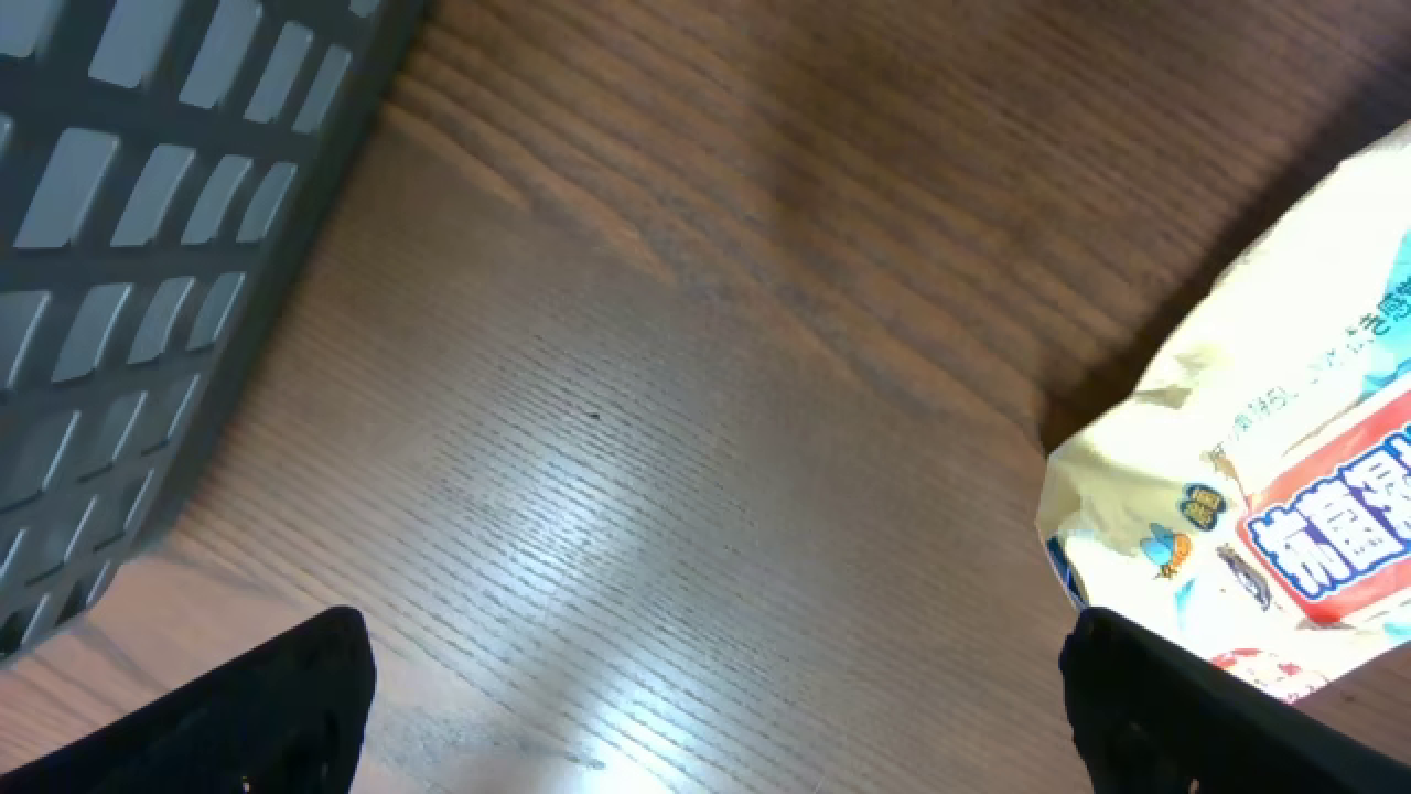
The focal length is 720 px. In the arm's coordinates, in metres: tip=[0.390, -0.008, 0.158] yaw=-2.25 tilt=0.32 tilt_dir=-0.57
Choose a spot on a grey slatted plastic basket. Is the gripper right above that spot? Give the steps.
Grey slatted plastic basket: pixel (188, 106)
Going straight down, the gripper lands at: (724, 429)
Error right in the image ~ -0.115 m
Error up in the image ~ 0.087 m
Image right, in the arm's axes = (cos(yaw), sin(yaw)) = (cos(-2.25), sin(-2.25)) = (-0.628, -0.778)
Image up, in the arm's axes = (-sin(yaw), cos(yaw)) = (0.778, -0.628)
Move = error right * image right + error up * image up = -0.115 * (-0.628, -0.778) + 0.087 * (0.778, -0.628) = (0.140, 0.035) m
New position = tip + move = (0.390, -0.008) + (0.140, 0.035) = (0.530, 0.027) m
Distance to move = sqrt(0.140**2 + 0.035**2) = 0.144 m
Lined up (within 0.02 m)? 0.144 >= 0.02, so no
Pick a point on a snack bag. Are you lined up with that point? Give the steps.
Snack bag: pixel (1226, 499)
Going straight down, the gripper lands at: (724, 429)
Error right in the image ~ 0.156 m
Error up in the image ~ -0.013 m
Image right, in the arm's axes = (cos(yaw), sin(yaw)) = (cos(-2.25), sin(-2.25)) = (-0.628, -0.778)
Image up, in the arm's axes = (-sin(yaw), cos(yaw)) = (0.778, -0.628)
Move = error right * image right + error up * image up = 0.156 * (-0.628, -0.778) + (-0.013) * (0.778, -0.628) = (-0.108, -0.113) m
New position = tip + move = (0.390, -0.008) + (-0.108, -0.113) = (0.282, -0.121) m
Distance to move = sqrt((-0.108)**2 + (-0.113)**2) = 0.156 m
Lined up (within 0.02 m)? 0.156 >= 0.02, so no
